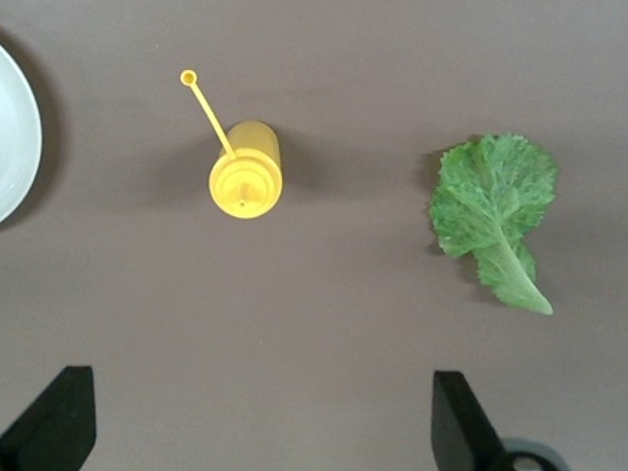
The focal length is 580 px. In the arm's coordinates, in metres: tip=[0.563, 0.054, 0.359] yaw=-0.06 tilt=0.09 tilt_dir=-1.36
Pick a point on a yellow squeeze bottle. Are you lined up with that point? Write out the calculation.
Yellow squeeze bottle: pixel (245, 175)
Spot straight below the gripper: (278, 200)
Offset right in the picture ≈ -0.021 m
Offset up in the picture ≈ 0.019 m
Picture right, in the arm's axes = (cos(yaw), sin(yaw)) = (cos(-0.06), sin(-0.06)) = (0.998, -0.060)
Picture up, in the arm's axes = (-sin(yaw), cos(yaw)) = (0.060, 0.998)
Move = offset right * picture right + offset up * picture up = -0.021 * (0.998, -0.060) + 0.019 * (0.060, 0.998) = (-0.020, 0.020) m
Target = tip + move = (0.563, 0.054) + (-0.020, 0.020) = (0.543, 0.074) m
Length of the move = sqrt((-0.020)^2 + 0.020^2) = 0.028 m
Lined up (within 0.02 m)? 0.028 >= 0.02, so no
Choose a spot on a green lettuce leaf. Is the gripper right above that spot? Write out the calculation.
Green lettuce leaf: pixel (493, 194)
Spot straight below the gripper: (278, 200)
Offset right in the picture ≈ 0.186 m
Offset up in the picture ≈ -0.029 m
Picture right, in the arm's axes = (cos(yaw), sin(yaw)) = (cos(-0.06), sin(-0.06)) = (0.998, -0.060)
Picture up, in the arm's axes = (-sin(yaw), cos(yaw)) = (0.060, 0.998)
Move = offset right * picture right + offset up * picture up = 0.186 * (0.998, -0.060) + (-0.029) * (0.060, 0.998) = (0.184, -0.040) m
Target = tip + move = (0.563, 0.054) + (0.184, -0.040) = (0.747, 0.014) m
Length of the move = sqrt(0.184^2 + (-0.040)^2) = 0.188 m
Lined up (within 0.02 m)? 0.188 >= 0.02, so no
